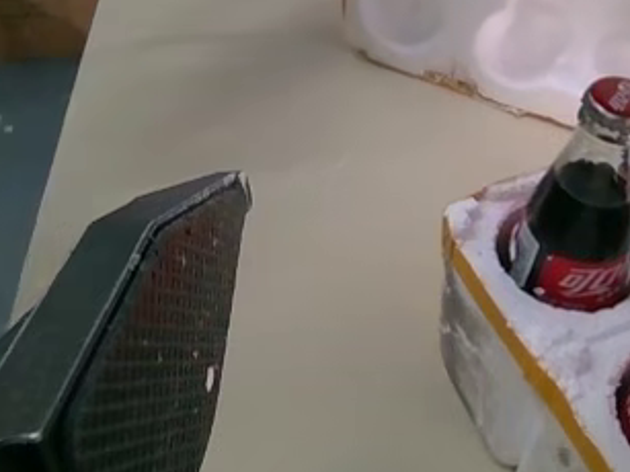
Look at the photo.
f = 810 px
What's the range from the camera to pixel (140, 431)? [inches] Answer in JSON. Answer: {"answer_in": 3}
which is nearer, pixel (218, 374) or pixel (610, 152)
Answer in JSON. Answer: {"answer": "pixel (218, 374)"}
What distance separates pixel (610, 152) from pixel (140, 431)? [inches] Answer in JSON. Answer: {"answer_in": 11}
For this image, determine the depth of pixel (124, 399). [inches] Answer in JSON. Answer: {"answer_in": 3}
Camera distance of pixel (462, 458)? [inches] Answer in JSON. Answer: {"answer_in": 15}
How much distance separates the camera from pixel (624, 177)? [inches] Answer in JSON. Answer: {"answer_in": 12}
